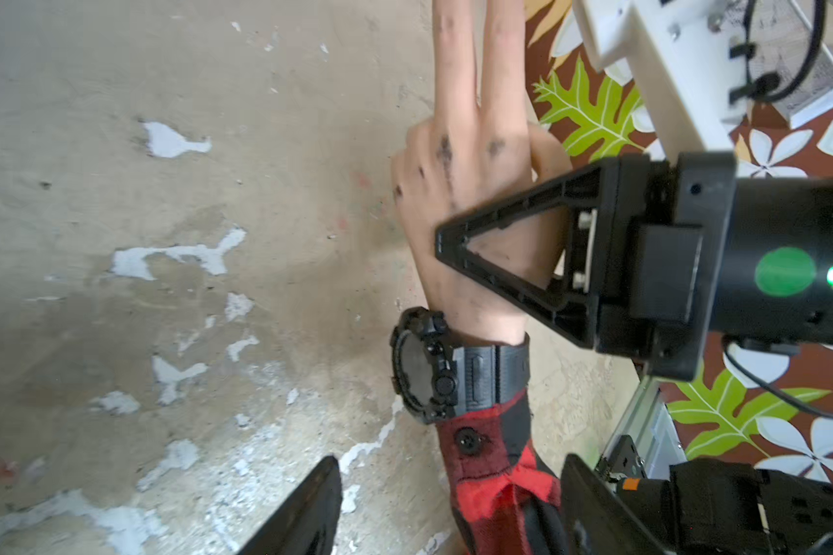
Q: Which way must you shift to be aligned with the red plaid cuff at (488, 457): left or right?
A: Right
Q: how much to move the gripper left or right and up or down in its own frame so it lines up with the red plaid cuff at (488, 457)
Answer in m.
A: 0.017 meters to the right, then 0.063 meters down
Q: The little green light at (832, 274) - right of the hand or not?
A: Yes
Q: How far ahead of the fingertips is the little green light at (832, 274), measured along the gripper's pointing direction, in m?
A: Approx. 0.030 meters
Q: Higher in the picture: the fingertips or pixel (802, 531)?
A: The fingertips
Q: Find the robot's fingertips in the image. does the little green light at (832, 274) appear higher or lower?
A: Higher
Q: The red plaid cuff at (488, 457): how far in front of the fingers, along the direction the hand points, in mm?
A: Approx. 53 millimeters
